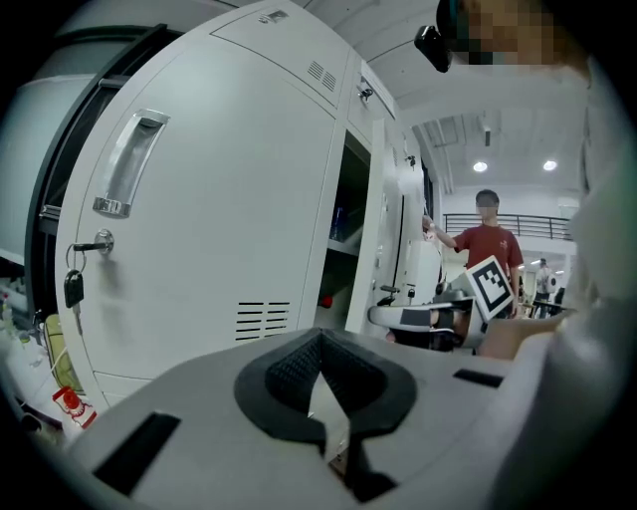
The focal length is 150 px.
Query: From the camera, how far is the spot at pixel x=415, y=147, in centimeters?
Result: From where the picture was taken, the spot at pixel x=415, y=147 is about 59.7 centimeters away.
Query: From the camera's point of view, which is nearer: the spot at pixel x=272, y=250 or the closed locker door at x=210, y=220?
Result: Looking at the spot at pixel x=272, y=250 and the closed locker door at x=210, y=220, what sits nearer the lens is the closed locker door at x=210, y=220.
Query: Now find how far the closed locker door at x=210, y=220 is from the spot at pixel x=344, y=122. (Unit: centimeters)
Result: Going straight from the spot at pixel x=344, y=122 to the closed locker door at x=210, y=220 covers 29.8 centimeters.
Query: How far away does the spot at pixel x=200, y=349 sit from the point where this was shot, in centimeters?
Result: The depth of the spot at pixel x=200, y=349 is 12.1 centimeters.
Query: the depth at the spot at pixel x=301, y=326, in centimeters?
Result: Measured from the camera, the spot at pixel x=301, y=326 is 20.6 centimeters away.
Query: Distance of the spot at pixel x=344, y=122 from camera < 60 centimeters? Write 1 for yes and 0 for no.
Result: 1
